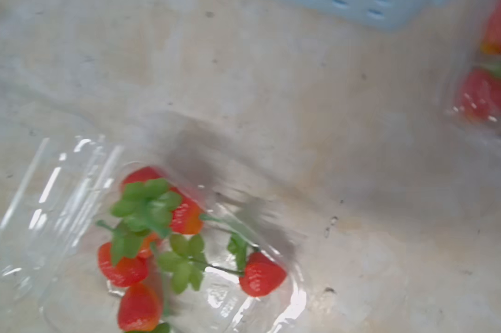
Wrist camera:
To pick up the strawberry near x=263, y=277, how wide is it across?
About 0.7 inches, judging by the image.

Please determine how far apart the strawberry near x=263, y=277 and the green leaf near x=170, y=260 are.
They're about 1.8 inches apart.

